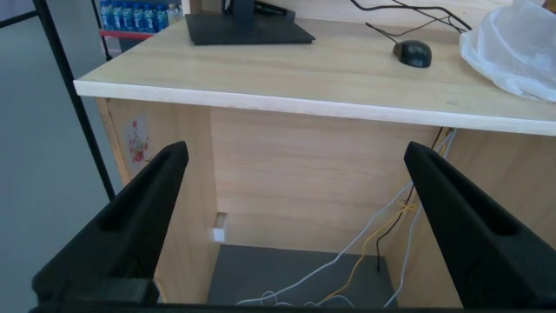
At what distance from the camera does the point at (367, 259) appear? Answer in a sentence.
The distance from the camera to the point at (367, 259) comes out to 126.6 cm.
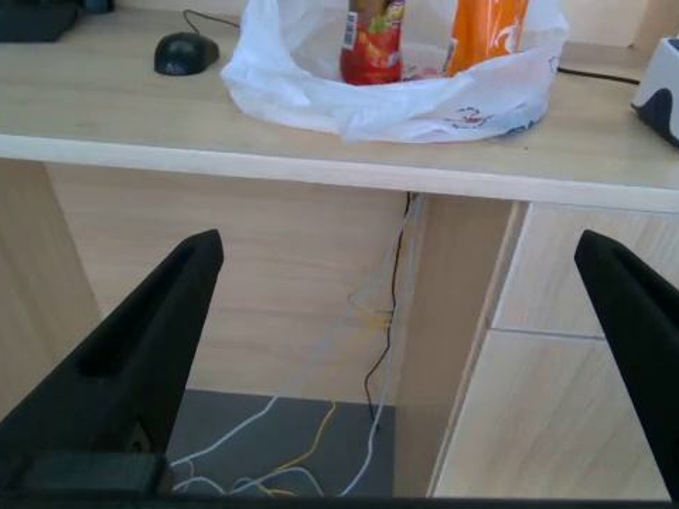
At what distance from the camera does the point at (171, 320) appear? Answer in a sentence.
The distance from the camera to the point at (171, 320) comes out to 9.9 cm.
